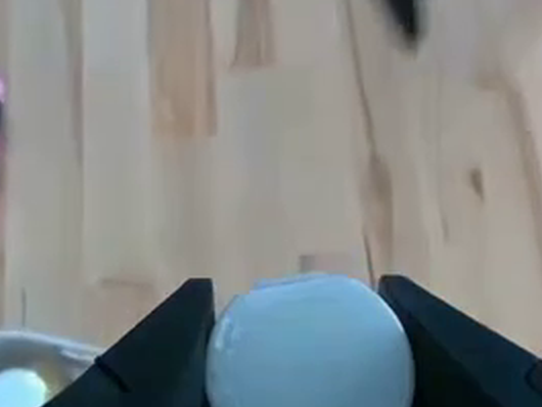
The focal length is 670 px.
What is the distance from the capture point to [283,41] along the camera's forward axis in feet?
1.518

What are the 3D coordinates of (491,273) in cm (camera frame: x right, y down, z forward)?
(14.3, 4.5, 43.7)

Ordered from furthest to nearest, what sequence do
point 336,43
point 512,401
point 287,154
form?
point 336,43
point 287,154
point 512,401

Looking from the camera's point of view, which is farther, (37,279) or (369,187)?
(369,187)

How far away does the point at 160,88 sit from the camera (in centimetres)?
43.7

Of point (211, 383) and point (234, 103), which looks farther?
point (234, 103)

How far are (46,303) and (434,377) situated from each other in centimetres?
34.1

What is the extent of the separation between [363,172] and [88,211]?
0.178 meters

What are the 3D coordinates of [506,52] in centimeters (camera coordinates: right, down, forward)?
(17.1, -11.1, 49.1)

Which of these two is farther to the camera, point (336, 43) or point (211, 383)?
point (336, 43)

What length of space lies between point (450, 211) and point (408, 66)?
0.354 ft

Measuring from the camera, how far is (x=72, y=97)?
0.425 m

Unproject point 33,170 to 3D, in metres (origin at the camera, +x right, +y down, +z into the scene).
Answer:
(-0.147, -0.020, 0.406)

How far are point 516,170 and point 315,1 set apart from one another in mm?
184

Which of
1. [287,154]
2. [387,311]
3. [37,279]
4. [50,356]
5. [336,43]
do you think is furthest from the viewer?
[336,43]

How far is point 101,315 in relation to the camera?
1.272 ft

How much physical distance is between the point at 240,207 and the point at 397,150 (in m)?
0.115

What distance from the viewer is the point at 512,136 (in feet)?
1.543

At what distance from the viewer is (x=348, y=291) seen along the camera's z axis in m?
0.090

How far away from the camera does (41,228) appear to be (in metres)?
0.397

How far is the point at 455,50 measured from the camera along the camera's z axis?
48.4 centimetres

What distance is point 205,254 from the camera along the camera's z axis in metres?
0.409

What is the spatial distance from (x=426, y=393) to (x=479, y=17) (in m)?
0.463
